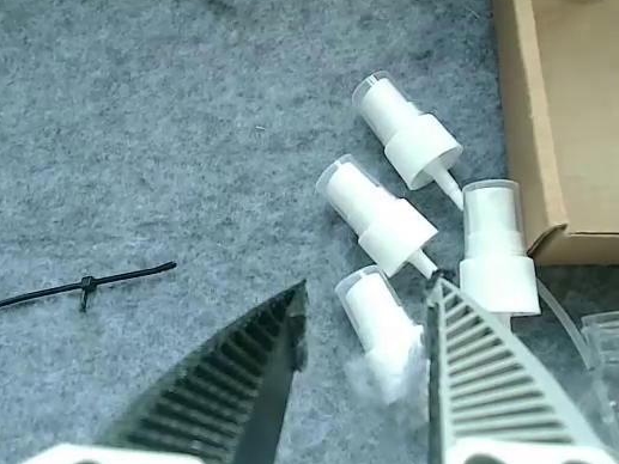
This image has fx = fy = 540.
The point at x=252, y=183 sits 8.2 in from the camera.
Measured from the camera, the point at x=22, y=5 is 9.9 in away.
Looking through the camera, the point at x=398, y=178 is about 7.8 in away.
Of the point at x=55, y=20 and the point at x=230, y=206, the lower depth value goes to the point at x=230, y=206.
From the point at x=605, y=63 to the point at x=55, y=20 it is 9.1 in.
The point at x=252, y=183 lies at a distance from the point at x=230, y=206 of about 0.5 in.
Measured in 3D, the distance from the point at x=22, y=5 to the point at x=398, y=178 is 7.7 in.
